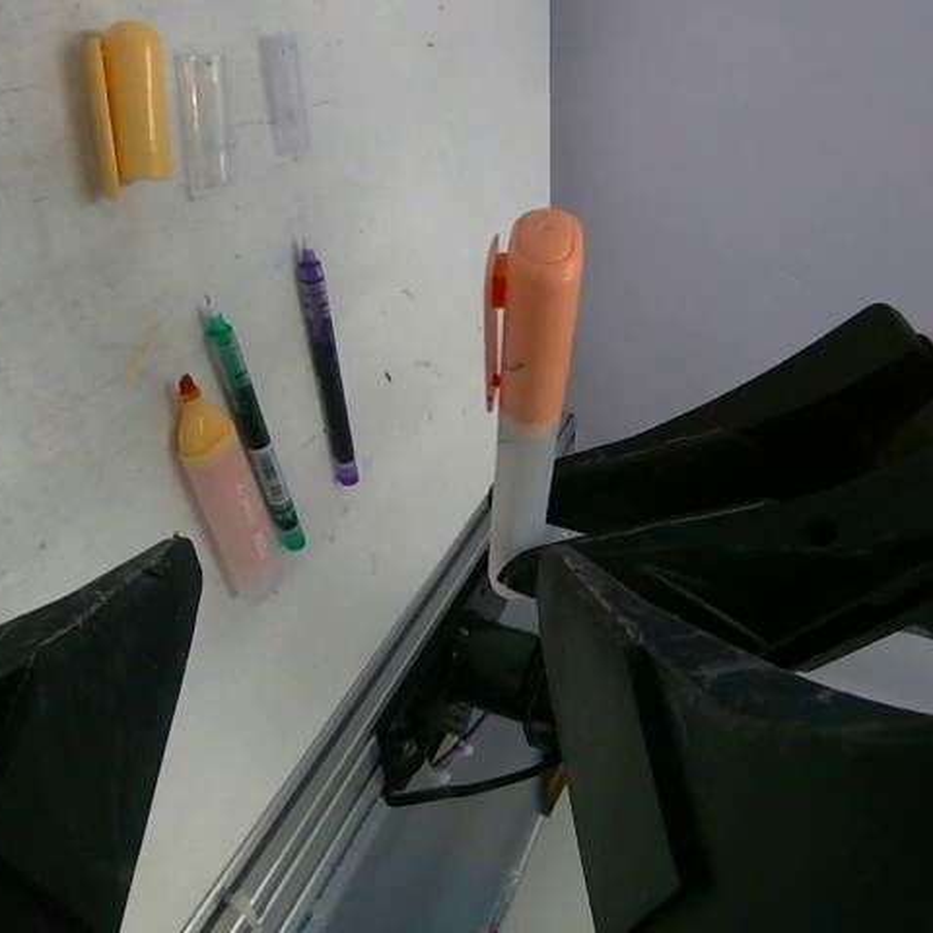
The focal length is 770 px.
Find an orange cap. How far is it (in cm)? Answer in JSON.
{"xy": [533, 280], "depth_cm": 14.2}
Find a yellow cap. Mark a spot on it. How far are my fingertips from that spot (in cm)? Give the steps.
Where the fingertips would meet: pixel (364, 559), depth ≈ 14.9 cm
Yellow cap: pixel (127, 96), depth ≈ 20.4 cm
Ahead = object depth − fingertip depth = 20.4 − 14.9 = 5.5 cm
Right of the fingertips ≈ -6.6 cm
Down from the fingertips ≈ -11.8 cm
Distance = √(ahead² + right² + down²) = √(5.5² + (-6.6)² + (-11.8)²) = 14.6 cm
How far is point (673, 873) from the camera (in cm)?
7.6
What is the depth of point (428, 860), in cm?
61.5
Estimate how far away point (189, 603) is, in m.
0.148
